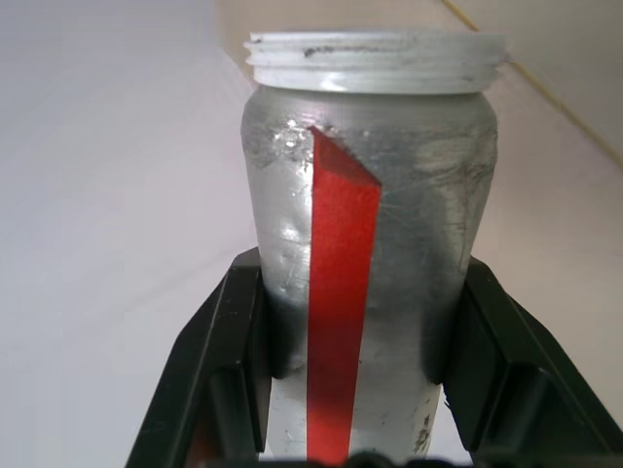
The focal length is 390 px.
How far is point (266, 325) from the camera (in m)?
0.076
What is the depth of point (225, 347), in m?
0.061
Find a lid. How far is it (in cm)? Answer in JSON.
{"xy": [401, 60], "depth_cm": 5.4}
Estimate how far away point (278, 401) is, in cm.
8.5
